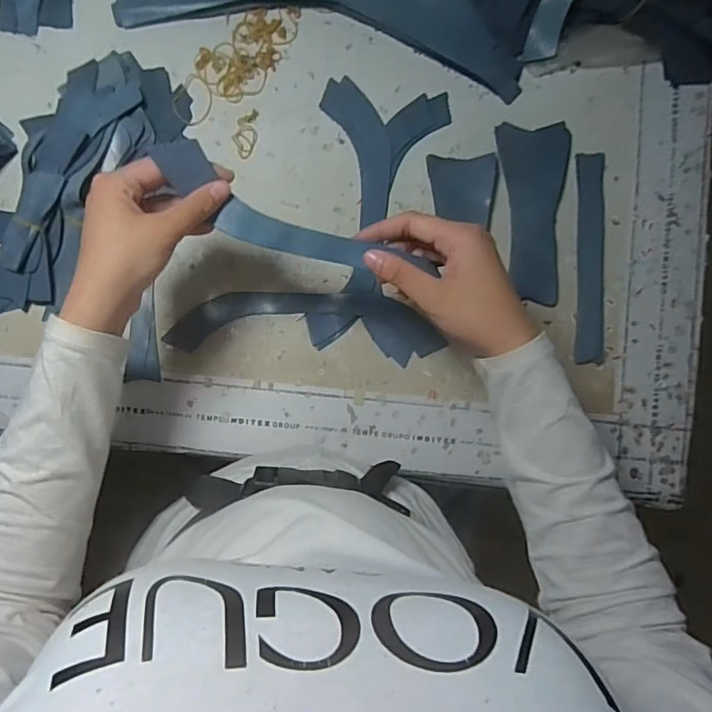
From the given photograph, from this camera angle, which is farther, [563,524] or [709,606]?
[709,606]

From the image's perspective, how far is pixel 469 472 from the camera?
1.635 ft

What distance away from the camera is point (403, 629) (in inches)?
7.87

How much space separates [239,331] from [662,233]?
0.400 meters

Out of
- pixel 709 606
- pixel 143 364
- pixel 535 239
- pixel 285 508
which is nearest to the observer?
pixel 285 508

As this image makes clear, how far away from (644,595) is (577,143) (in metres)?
0.393

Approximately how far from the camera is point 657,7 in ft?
1.703

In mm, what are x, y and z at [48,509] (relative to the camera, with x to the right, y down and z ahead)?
(-189, 94, 307)

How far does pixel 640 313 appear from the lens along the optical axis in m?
0.530

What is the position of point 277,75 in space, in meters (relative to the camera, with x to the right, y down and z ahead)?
(-0.076, -0.263, 0.503)

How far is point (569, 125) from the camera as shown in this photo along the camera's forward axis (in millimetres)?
537

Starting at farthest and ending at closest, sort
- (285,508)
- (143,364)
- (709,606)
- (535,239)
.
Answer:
(709,606), (535,239), (143,364), (285,508)

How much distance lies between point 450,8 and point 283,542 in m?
0.490

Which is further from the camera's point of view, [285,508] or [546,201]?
[546,201]

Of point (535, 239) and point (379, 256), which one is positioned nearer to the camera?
point (379, 256)

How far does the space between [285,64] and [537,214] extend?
273mm

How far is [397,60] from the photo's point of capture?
0.521m

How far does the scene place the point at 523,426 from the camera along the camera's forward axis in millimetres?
359

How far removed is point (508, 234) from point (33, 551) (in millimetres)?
461

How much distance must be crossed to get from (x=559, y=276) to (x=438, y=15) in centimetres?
26.4

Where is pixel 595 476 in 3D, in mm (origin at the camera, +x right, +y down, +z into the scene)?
(145, 75, 353)

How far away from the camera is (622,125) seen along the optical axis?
0.543 metres

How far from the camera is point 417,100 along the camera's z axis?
520 mm
